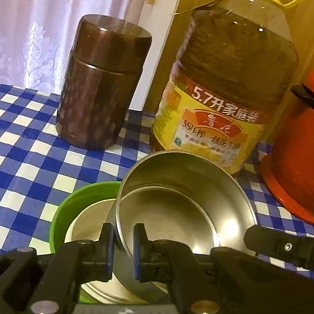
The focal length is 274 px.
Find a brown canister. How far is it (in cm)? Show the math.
Pixel: (101, 85)
Edges: (65, 73), (134, 92)
Size in the image = √((134 − 65)² + (92 − 73)²) = 72 px
Physical size ≈ 10.7 cm
Distance = focal length × physical size ÷ size in the image = 274 × 10.7 ÷ 72 = 40.7 cm
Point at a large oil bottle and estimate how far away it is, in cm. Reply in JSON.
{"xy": [227, 88], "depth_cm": 31.4}
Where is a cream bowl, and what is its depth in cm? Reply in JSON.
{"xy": [88, 224], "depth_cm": 24.9}
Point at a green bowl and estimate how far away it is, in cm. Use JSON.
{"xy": [73, 202], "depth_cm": 25.2}
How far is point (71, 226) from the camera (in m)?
0.24
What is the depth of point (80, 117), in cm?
40.5
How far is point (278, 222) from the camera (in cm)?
41.1
